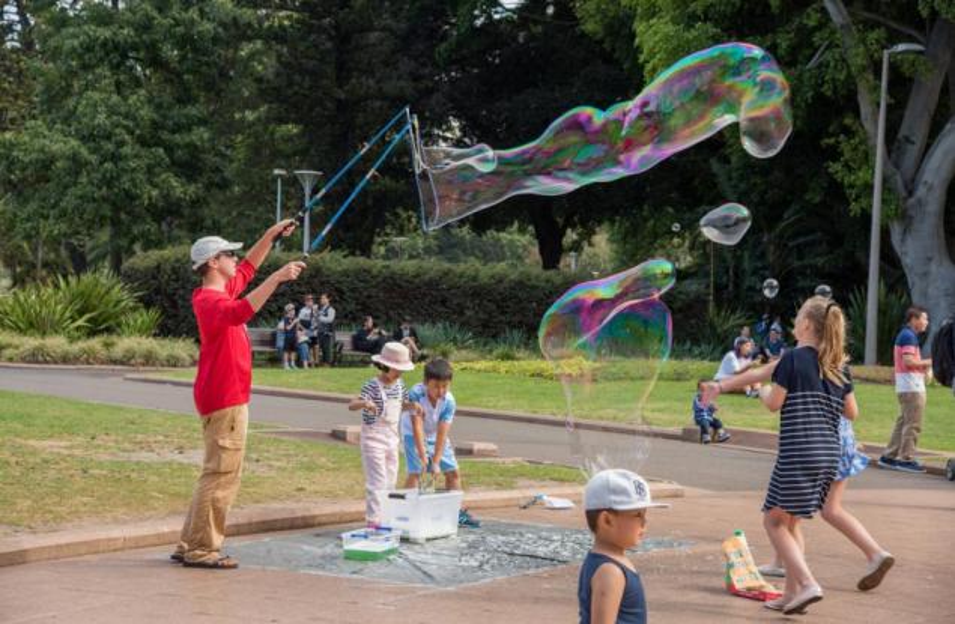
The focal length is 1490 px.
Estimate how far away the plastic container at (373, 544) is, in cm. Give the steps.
Opposite edges: (340, 543), (399, 543)
True size: about 34.5 cm
Size in the image = 399 - 340 = 59 px
Depth = focal length * true size / size in the image = 1490 * 34.5 / 59 = 871.3 cm
